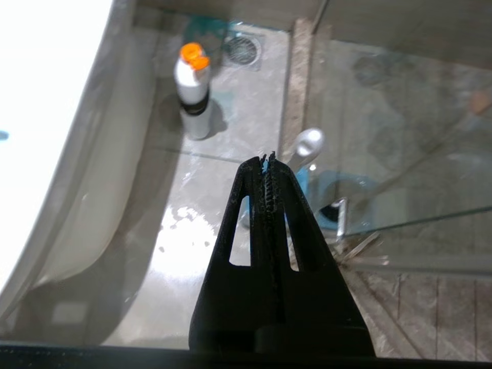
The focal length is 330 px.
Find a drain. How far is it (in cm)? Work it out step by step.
Location: (241, 46)
Edge pixels: (226, 50), (258, 50)
Size in pixels = 258 - 226 = 32 px
Real size: about 8.1 cm
Distance = focal length * real size / size in pixels = 330 * 8.1 / 32 = 83.5 cm
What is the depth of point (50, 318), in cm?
65.8
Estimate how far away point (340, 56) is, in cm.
80.1
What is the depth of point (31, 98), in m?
0.32
